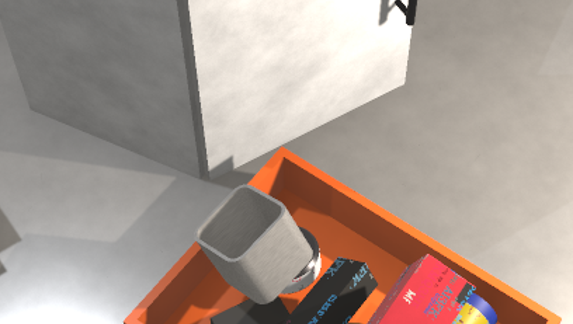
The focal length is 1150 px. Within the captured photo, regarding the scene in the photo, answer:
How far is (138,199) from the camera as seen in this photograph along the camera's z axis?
1.477 meters

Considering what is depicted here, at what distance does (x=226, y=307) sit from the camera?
1.387 metres

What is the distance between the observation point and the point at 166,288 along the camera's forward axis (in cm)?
132.5

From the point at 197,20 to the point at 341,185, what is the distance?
0.961ft

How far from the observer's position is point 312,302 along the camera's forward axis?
4.242 ft

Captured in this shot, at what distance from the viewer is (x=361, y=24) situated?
140.9cm

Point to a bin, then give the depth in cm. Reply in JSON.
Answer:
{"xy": [266, 255], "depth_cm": 127.0}

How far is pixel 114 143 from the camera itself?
152.4 cm

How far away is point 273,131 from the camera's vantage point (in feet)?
4.860

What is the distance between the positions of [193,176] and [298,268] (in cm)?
25.0

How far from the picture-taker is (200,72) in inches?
51.34

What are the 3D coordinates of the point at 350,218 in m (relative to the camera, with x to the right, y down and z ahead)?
(0.079, 0.070, 1.425)

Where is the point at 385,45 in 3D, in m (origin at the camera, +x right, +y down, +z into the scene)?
(0.127, -0.149, 1.474)
